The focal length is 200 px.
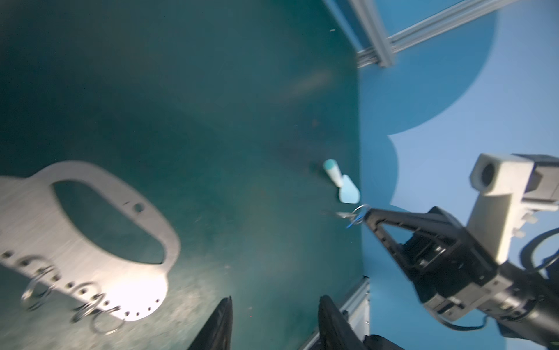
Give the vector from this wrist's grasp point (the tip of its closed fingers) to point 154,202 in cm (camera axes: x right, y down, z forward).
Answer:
(-11.8, -4.4, 9.8)

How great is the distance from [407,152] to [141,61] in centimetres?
68.2

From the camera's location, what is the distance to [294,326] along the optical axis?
14.44 inches

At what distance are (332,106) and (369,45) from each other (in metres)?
0.301

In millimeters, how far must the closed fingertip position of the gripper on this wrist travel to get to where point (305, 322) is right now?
361

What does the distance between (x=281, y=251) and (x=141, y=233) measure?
21.4 centimetres

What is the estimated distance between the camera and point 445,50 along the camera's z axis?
0.540 metres

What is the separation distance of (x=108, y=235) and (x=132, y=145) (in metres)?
0.077

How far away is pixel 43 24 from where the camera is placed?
0.463 ft

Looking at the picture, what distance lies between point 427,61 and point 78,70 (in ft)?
2.528

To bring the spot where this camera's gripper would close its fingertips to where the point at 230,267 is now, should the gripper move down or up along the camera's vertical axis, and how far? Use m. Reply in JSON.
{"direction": "down", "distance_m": 0.040}

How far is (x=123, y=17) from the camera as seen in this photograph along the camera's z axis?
0.576 feet

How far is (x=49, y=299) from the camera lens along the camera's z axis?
14.1cm

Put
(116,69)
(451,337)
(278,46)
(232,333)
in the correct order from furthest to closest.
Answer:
(451,337) > (278,46) > (232,333) > (116,69)

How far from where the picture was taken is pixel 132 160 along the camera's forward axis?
179 mm

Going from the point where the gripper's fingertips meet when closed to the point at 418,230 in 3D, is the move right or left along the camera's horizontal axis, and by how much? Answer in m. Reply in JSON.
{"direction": "right", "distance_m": 0.146}

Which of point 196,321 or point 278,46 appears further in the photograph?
point 278,46

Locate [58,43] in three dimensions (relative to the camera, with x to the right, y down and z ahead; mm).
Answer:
(-161, -105, 146)

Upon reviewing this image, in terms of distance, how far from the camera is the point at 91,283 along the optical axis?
158 millimetres

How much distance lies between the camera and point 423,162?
58.2 centimetres

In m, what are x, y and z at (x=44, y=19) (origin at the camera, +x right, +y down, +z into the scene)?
(-0.166, -0.118, 0.142)

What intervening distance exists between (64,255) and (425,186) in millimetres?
749

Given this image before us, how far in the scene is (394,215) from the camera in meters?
0.207

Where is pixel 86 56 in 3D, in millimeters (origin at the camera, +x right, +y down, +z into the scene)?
(-151, -104, 157)

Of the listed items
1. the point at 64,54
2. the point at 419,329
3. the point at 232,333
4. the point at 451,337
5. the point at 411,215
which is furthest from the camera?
the point at 419,329

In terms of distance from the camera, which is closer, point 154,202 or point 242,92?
point 154,202

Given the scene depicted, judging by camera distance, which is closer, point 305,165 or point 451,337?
point 305,165
